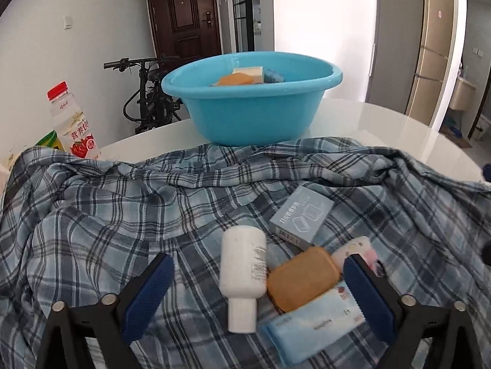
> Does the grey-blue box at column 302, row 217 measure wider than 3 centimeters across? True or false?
true
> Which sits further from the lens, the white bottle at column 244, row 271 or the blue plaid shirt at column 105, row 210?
the blue plaid shirt
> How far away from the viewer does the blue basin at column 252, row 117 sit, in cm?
25.8 centimeters
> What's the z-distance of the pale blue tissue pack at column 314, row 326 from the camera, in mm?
133 millimeters
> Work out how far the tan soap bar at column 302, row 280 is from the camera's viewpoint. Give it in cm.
16.1 centimeters
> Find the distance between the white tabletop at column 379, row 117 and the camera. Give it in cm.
41.8 centimeters
